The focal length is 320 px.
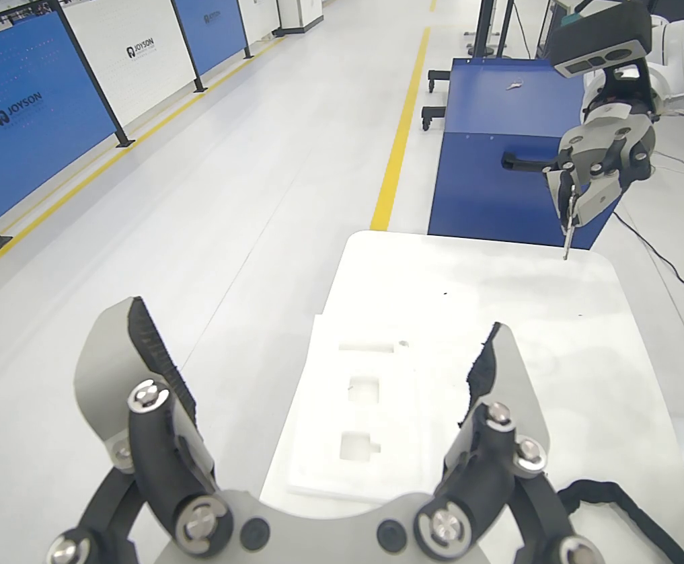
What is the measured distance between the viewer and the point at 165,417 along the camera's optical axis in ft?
0.240

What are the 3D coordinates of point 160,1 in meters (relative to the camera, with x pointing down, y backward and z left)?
(-2.811, -3.136, 1.800)

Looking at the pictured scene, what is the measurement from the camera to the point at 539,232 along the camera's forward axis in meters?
0.825

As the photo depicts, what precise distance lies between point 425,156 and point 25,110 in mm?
2847

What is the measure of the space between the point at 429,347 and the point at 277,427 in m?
0.719

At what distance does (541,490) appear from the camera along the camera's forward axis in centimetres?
7.6

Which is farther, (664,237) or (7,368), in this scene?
(664,237)

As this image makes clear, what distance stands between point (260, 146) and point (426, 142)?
130.5cm

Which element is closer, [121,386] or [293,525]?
[293,525]

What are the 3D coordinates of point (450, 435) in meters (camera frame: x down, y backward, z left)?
(0.236, -0.480, -0.168)

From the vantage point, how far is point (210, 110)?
337.3cm

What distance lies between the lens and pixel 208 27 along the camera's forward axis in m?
3.898

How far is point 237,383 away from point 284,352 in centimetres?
22.0

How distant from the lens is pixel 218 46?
13.533 feet

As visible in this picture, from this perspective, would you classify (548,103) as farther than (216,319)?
No

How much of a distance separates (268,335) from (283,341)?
0.256ft

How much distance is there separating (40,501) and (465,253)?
153.6 centimetres

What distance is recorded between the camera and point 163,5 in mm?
3184

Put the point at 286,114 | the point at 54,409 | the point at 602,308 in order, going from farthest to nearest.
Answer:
the point at 286,114
the point at 54,409
the point at 602,308

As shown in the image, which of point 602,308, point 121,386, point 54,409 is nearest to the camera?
point 121,386

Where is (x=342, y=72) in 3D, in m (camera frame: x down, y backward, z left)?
(-2.375, -3.793, -0.006)

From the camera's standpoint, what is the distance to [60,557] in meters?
0.054

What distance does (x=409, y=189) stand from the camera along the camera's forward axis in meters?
2.081
